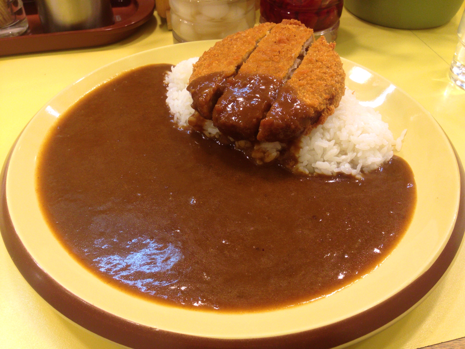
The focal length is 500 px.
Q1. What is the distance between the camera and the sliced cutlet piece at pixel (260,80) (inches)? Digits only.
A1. 11.6

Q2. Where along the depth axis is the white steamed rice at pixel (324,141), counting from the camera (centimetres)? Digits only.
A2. 30.1

